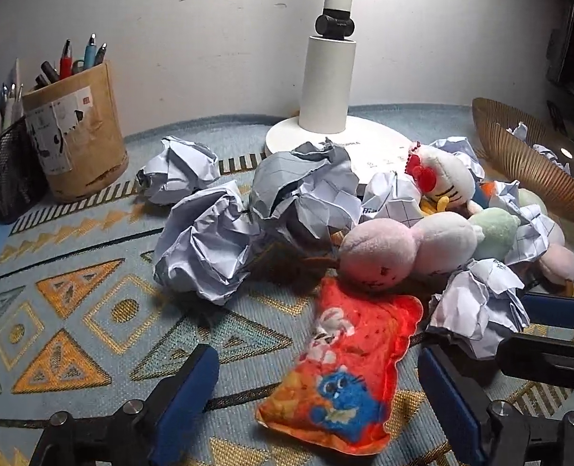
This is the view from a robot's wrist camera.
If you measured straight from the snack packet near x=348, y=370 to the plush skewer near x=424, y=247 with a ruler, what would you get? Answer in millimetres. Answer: Estimated: 68 mm.
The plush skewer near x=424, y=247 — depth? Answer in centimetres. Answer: About 12.9 cm from the camera.
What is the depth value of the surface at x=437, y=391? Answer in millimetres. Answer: Close to 81 mm.
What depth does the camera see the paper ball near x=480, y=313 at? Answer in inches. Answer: Roughly 4.3 in from the viewpoint.
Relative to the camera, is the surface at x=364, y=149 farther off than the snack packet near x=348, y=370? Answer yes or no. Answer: Yes.
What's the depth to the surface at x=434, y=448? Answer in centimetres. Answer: It's roughly 9.4 cm from the lens.
